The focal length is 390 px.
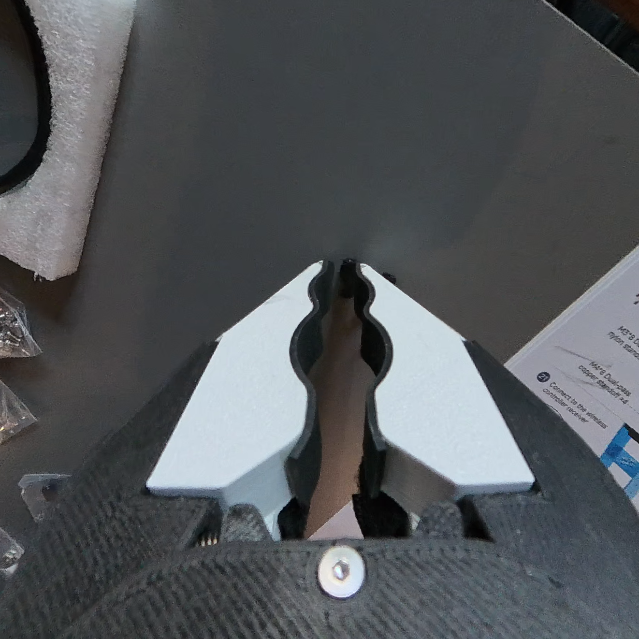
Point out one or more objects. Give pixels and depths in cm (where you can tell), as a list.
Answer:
- white foam block [85,47]: 12.7 cm
- screw [347,278]

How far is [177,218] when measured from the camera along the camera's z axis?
0.532 feet

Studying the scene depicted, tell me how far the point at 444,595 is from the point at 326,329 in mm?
126

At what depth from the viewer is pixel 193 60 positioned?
135mm

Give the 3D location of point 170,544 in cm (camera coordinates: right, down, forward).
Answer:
(-2.1, 3.2, 6.0)

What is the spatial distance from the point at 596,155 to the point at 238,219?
0.432 feet

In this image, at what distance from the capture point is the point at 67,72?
0.132m

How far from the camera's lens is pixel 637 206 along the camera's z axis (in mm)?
126

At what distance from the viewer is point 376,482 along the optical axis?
8.0cm

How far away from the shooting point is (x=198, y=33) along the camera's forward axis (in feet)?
0.430

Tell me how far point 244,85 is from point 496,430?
0.444ft

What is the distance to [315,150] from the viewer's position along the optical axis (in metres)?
0.140

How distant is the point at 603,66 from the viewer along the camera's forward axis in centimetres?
11.1

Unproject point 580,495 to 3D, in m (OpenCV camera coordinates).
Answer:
(0.042, 0.028, 0.061)

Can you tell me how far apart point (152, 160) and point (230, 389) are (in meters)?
0.113
